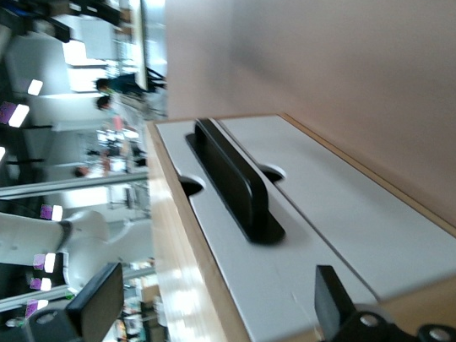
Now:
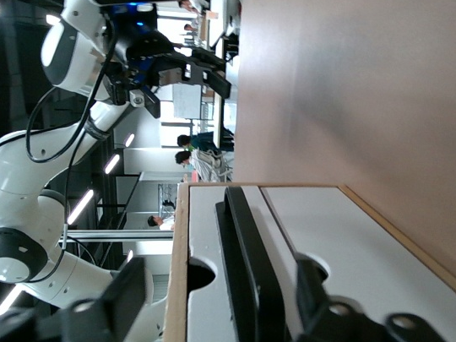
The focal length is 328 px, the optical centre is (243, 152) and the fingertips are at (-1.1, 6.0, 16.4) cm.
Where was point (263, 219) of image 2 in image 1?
[229, 142]
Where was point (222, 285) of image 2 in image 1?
[212, 191]
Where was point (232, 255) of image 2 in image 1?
[212, 171]
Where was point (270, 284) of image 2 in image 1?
[256, 179]
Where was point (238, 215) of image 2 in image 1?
[216, 139]
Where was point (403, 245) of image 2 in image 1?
[332, 151]
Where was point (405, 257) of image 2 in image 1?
[334, 159]
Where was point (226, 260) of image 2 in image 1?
[210, 174]
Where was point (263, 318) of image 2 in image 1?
[255, 202]
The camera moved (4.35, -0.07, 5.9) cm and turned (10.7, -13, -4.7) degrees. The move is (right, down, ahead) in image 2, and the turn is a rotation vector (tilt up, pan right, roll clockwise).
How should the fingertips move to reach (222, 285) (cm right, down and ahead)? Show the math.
Same point in image 1: (212, 191)
Lens distortion: small
With the camera's turn undone = (212, 191) rotated by (-10.7, 13, 4.7) degrees = (281, 256)
Shift in x = 281 - 222 = 59 px
Pixels from centre = 281 - 243 = 38 px
Depth = (focal length · move right - pixels from centre · move ahead) / shift = (328 · 4.35 - 38 · 5.9) / 59 = (1426.8 - 224.2) / 59 = 1202.6 / 59 = 20.4 cm
Right of the camera = (x - centre x) · depth / focal length = (222 - 243) · 20.4 / 328 = -1.3 cm
Down from the camera = (y - centre y) · depth / focal length = (285 - 152) · 20.4 / 328 = 8.3 cm
From the fingertips = (right, down, depth) - fingertips = (-1.3, 8.3, 20.4) - (-1.1, 6.0, 16.4) = (-0.2, 2.3, 4.0) cm
Would closing now pinch that exact spot? no
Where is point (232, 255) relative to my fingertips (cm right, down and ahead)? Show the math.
Same point in image 1: (212, 171)
Lens distortion: small
With the camera's turn undone = (212, 171) rotated by (-10.7, 13, 4.7) degrees = (283, 235)
Shift in x = 283 - 232 = 51 px
Pixels from centre = 283 - 243 = 40 px
Depth = (focal length · move right - pixels from centre · move ahead) / shift = (328 · 4.35 - 40 · 5.9) / 51 = (1426.8 - 236) / 51 = 1190.8 / 51 = 23.3 cm
Right of the camera = (x - centre x) · depth / focal length = (232 - 243) · 23.3 / 328 = -0.8 cm
Down from the camera = (y - centre y) · depth / focal length = (255 - 152) · 23.3 / 328 = 7.3 cm
From the fingertips = (right, down, depth) - fingertips = (-0.8, 7.3, 23.3) - (-1.1, 6.0, 16.4) = (0.3, 1.3, 6.9) cm
Would closing now pinch that exact spot? no
